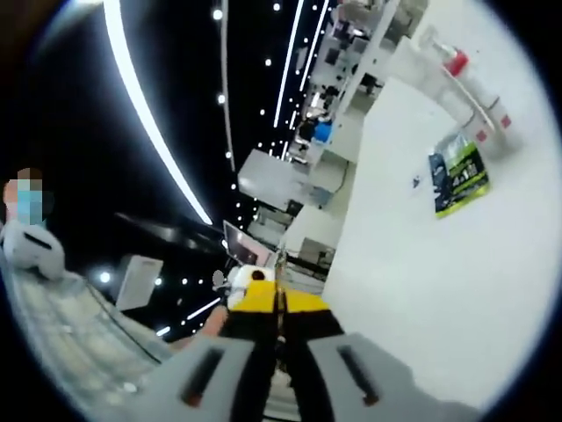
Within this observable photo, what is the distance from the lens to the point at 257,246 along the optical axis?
705 millimetres

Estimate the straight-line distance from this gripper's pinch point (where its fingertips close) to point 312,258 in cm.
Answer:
221.3

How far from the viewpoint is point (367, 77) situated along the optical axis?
222.2cm

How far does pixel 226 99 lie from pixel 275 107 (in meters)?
2.728

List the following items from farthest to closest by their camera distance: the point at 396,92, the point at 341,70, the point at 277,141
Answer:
the point at 277,141 > the point at 341,70 > the point at 396,92

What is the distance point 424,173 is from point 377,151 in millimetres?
345

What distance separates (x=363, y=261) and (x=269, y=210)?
16.314 feet

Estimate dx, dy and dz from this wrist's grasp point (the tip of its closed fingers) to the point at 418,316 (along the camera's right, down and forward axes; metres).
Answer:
(0.178, 0.092, 0.041)

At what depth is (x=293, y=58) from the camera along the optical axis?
414.4 cm

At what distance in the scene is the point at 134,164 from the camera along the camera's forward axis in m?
1.805

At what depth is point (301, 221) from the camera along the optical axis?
83.40 inches

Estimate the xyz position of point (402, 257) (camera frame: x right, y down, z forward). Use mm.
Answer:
(218, 86, 272)

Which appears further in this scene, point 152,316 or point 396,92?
point 152,316

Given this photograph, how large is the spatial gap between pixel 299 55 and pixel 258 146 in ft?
10.660

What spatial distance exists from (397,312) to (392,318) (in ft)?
0.042

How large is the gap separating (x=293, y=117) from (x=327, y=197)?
2958 mm

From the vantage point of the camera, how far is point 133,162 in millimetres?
1776

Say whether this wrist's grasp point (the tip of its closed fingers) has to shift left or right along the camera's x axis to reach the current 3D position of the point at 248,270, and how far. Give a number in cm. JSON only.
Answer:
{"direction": "left", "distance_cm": 6.4}

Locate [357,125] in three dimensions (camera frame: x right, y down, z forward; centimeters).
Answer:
(107.6, -118.4, 223.8)

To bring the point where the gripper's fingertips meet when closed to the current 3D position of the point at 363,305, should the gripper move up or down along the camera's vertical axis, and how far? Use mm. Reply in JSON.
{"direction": "down", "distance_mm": 144}

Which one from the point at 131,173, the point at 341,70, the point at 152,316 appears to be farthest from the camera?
the point at 341,70

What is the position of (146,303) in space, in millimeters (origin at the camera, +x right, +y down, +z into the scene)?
(-2249, 1569, 2143)

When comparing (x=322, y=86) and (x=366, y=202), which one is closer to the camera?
(x=366, y=202)

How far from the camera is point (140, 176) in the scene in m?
1.995

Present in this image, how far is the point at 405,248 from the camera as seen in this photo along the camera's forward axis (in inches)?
10.80

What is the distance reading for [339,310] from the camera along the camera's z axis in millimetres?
399

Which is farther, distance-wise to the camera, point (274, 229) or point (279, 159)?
point (274, 229)
